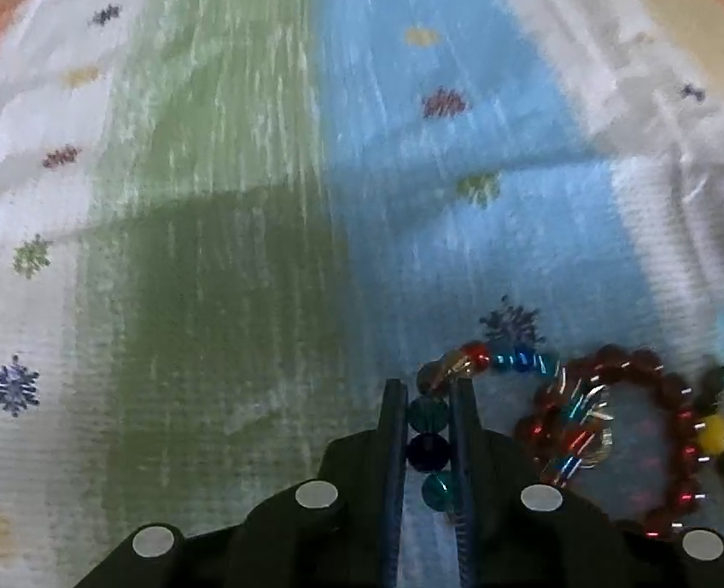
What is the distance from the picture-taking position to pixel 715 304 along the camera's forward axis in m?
0.174

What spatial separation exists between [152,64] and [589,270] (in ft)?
0.790

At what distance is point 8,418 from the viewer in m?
0.160

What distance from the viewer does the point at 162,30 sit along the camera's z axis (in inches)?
10.39

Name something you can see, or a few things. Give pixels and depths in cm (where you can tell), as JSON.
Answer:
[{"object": "multicoloured bead bracelet", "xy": [486, 365]}, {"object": "striped cloth", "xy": [247, 91], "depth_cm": 23.7}, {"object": "dark red bead bracelet", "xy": [679, 438]}]

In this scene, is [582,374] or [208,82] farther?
[208,82]

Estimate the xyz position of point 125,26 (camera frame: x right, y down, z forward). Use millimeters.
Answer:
(-149, -159, 267)

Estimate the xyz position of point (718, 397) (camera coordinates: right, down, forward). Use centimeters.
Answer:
(12.8, 4.0, 15.7)

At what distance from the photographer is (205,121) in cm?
22.8

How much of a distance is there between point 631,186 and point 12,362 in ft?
0.867

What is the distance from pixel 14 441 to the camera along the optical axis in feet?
0.512

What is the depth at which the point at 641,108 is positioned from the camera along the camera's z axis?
0.224 m

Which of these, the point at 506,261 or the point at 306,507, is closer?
the point at 306,507

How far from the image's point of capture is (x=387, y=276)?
18.7 centimetres

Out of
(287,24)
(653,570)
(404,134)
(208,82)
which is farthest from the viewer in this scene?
(287,24)

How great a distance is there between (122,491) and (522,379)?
0.138m

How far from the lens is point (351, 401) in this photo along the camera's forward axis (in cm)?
16.7

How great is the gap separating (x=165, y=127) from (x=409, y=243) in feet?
0.430
